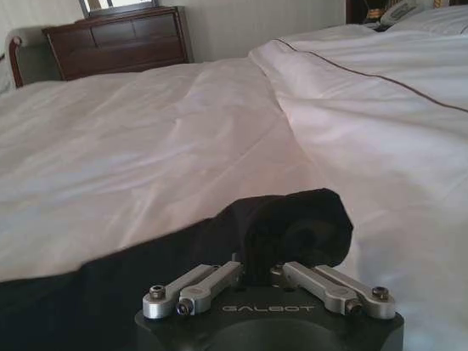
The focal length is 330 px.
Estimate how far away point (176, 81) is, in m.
1.156
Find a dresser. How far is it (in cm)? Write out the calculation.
Pixel: (138, 41)
Edge pixels: (54, 54), (186, 33)
Span in the image = √((186 - 54)² + (54 - 33)²) = 134 px
Real span ≈ 116.5 cm
Distance from the camera = focal length × real span / span in the image = 330 × 116.5 / 134 = 286.9 cm
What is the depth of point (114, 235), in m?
0.405
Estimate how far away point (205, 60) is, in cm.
339.3
